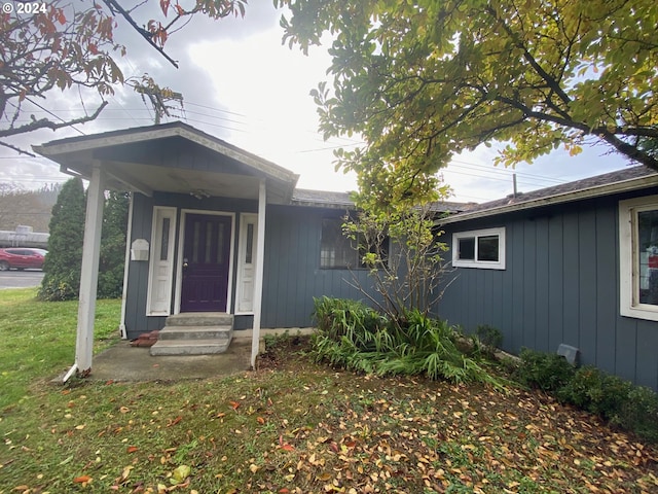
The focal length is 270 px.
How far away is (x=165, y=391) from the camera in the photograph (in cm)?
298

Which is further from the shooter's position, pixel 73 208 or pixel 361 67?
pixel 73 208

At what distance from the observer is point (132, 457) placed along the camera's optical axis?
6.64 ft

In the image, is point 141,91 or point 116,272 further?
point 116,272

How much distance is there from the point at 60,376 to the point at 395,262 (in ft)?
17.8

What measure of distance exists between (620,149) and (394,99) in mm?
1853

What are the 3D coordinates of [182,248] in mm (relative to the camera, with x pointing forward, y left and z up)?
(5016, 2714, -29)

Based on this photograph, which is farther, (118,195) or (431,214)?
(118,195)

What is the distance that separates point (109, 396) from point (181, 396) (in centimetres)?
75

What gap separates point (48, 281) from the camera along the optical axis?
328 inches

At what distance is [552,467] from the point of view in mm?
2076

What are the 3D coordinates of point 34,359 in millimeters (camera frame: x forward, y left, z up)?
(3676, 3999, -1529)

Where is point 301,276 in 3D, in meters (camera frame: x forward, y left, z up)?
(5.51, 0.55, -0.60)

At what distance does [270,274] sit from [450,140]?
12.9 feet

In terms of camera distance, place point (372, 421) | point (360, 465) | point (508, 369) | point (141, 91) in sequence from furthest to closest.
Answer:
point (508, 369) > point (141, 91) > point (372, 421) > point (360, 465)

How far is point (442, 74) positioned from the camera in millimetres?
2150

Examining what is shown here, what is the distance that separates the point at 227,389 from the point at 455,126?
3611mm

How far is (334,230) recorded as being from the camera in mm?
5844

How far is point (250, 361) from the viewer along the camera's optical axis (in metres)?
3.88

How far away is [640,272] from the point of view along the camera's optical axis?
3023 millimetres

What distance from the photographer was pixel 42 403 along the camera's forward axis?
2.68 metres

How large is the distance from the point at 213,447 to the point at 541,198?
4864 mm

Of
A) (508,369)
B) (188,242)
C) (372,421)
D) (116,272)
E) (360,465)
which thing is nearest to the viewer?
(360,465)
